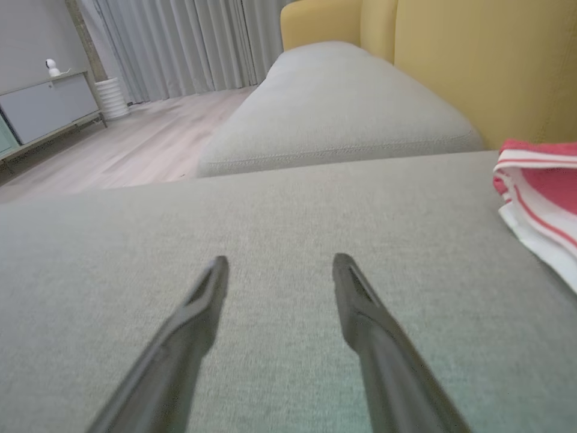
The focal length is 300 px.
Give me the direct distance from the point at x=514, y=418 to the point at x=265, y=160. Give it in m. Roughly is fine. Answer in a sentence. The real-world distance between the point at x=514, y=418 and the point at x=265, y=160 is approximately 0.50 metres.
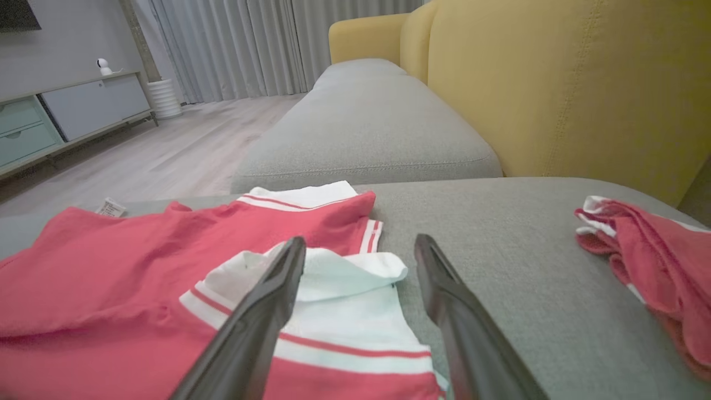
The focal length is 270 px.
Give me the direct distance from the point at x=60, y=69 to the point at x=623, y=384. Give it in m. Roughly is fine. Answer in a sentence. The real-world distance between the point at x=60, y=69 and the point at x=623, y=384 is approximately 3.28 metres.
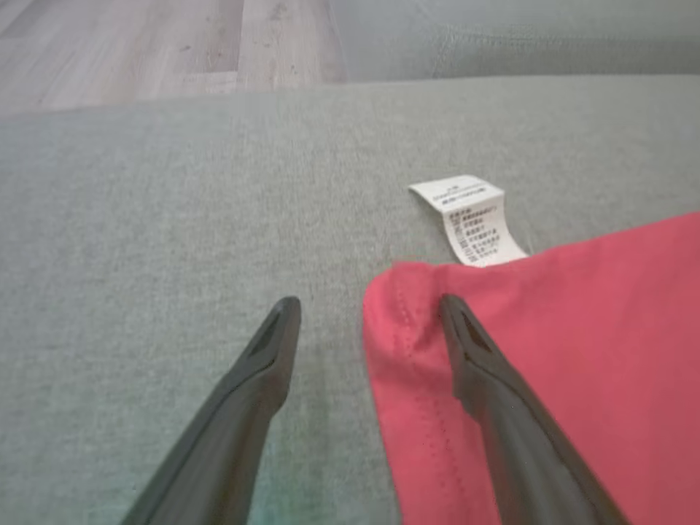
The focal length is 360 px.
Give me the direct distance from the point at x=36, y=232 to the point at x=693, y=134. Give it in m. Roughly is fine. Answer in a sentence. The real-world distance between the point at x=36, y=232 and the point at x=693, y=134 is approximately 0.32 metres.
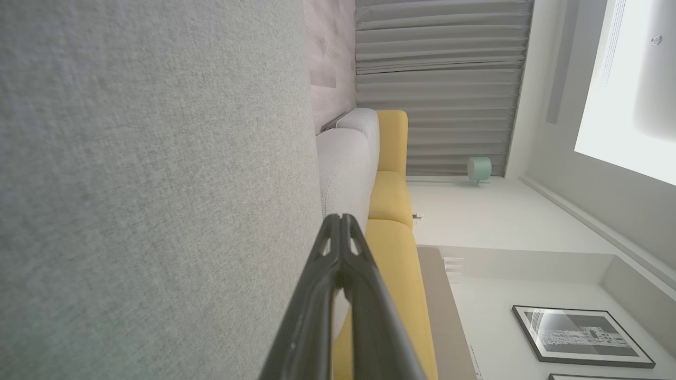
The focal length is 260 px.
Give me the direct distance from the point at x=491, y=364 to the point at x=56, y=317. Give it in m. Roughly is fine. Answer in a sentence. The real-world distance between the point at x=491, y=364 and the point at x=56, y=317 is approximately 1.79 metres.
